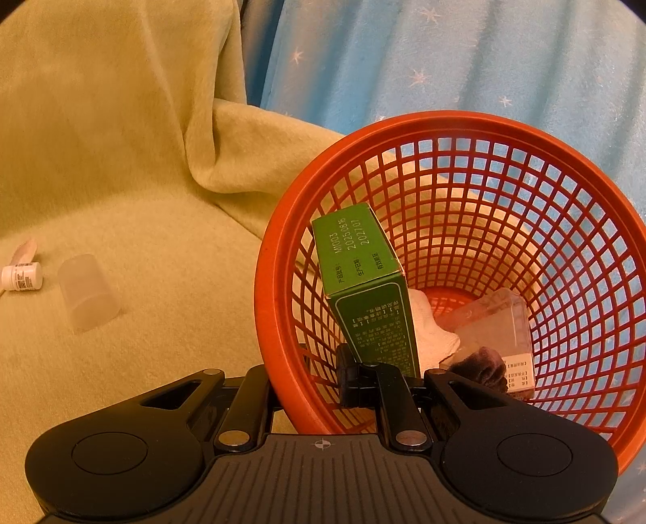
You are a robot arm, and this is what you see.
How far is pixel (95, 385) from me, looking through this camera? Tell me briefly. Estimated at 18.3 cm.
Estimate the camera's range to pixel (97, 392). Tell me briefly. Roughly 18.0 cm.
Depth to pixel (110, 376), please. Tell me briefly. 19.7 cm.
